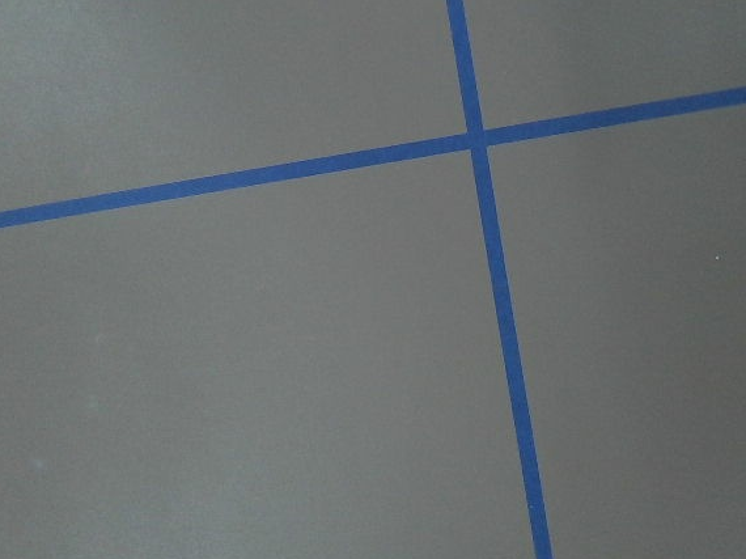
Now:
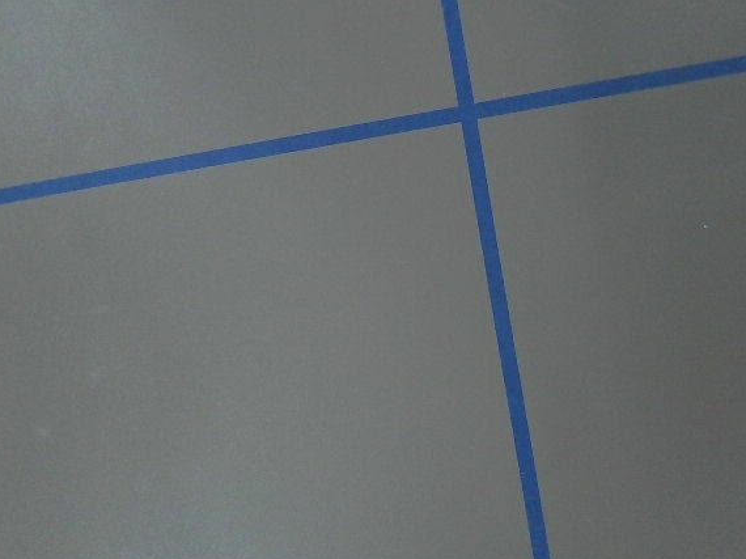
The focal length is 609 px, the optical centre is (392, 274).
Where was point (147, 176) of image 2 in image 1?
[147, 201]
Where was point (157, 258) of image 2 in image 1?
[158, 286]
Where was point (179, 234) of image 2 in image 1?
[181, 262]
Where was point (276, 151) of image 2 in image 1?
[281, 177]
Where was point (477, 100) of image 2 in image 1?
[486, 127]
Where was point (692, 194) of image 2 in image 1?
[703, 224]
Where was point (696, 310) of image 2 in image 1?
[706, 341]
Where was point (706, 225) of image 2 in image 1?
[715, 256]
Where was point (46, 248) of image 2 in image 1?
[42, 274]
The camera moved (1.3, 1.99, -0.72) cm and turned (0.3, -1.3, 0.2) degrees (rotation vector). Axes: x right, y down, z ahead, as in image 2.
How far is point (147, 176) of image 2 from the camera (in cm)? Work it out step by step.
Match in image 1: (147, 201)
Lens distortion: small
Corrected for the turn = (147, 201) rotated by (-0.3, 1.3, -0.2) degrees = (163, 206)
Disparity in y = 206 - 176 = 30 px
Pixels from centre = 206 - 274 = -68 px
Depth = (focal length * move down - pixels from centre * move ahead) / disparity = (609 * 1.99 - (-68) * (-0.72)) / 30 = (1211.91 - 48.96) / 30 = 1162.95 / 30 = 38.8 cm
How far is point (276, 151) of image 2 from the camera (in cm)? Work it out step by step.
Match in image 1: (281, 177)
Lens distortion: small
Corrected for the turn = (281, 177) rotated by (-0.3, 1.3, -0.2) degrees = (295, 181)
Disparity in y = 181 - 151 = 30 px
Pixels from centre = 181 - 274 = -93 px
Depth = (focal length * move down - pixels from centre * move ahead) / disparity = (609 * 1.99 - (-93) * (-0.72)) / 30 = (1211.91 - 66.96) / 30 = 1144.95 / 30 = 38.2 cm
